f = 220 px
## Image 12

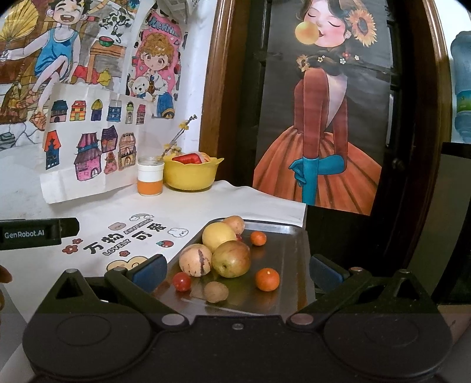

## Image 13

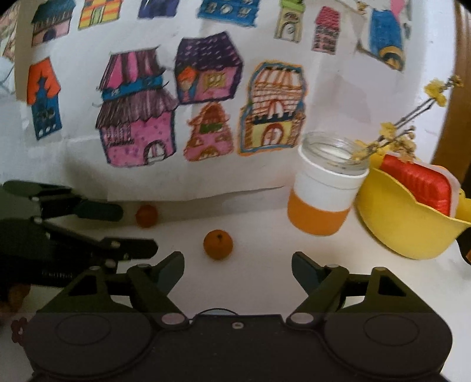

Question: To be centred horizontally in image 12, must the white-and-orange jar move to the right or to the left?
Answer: right

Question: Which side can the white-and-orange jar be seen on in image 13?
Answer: right

